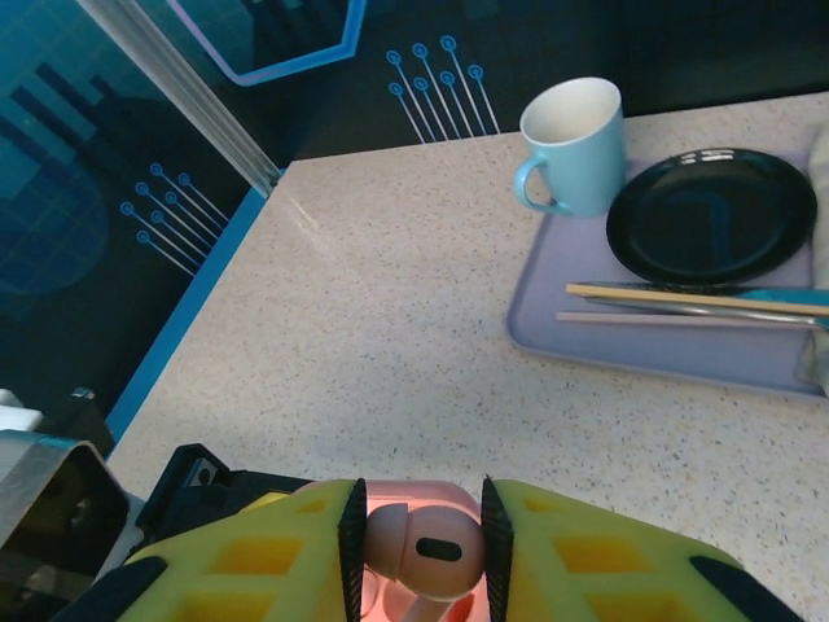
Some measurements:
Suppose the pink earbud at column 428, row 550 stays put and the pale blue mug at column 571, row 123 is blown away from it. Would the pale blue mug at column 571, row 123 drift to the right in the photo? Yes.
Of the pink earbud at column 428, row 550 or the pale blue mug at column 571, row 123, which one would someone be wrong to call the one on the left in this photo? The pale blue mug.
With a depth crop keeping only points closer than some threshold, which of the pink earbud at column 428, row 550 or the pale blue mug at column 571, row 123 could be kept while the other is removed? The pink earbud.
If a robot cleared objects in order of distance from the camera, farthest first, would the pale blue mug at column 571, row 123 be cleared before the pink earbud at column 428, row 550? Yes.
